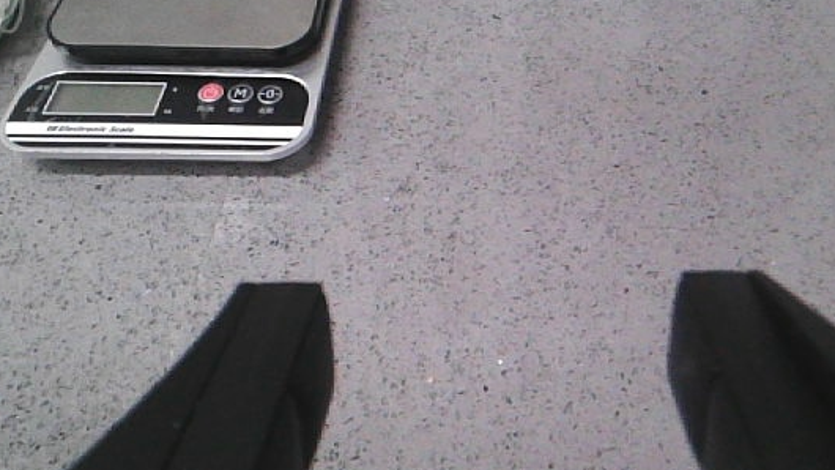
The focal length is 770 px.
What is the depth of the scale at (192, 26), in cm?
38.2
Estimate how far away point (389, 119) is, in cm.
40.3
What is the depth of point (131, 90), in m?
0.39
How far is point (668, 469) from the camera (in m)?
0.29
